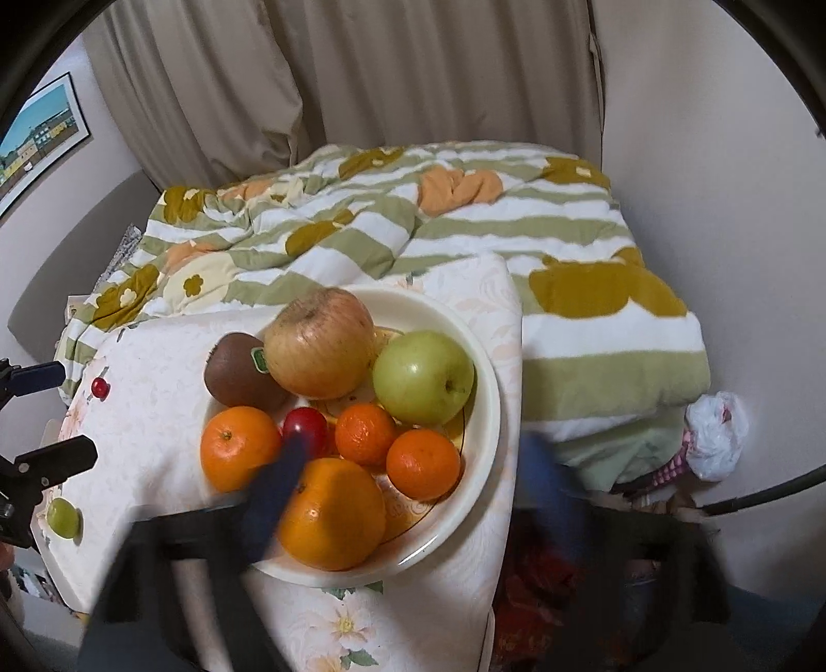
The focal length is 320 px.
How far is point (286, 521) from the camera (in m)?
0.121
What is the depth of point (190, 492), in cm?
19.0
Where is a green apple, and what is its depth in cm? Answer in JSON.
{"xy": [424, 377], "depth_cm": 15.7}
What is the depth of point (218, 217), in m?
0.847
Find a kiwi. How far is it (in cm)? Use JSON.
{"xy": [237, 369], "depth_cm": 18.0}
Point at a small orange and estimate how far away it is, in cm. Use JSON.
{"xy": [424, 462], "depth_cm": 14.6}
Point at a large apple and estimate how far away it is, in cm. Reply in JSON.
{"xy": [320, 344], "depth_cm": 16.6}
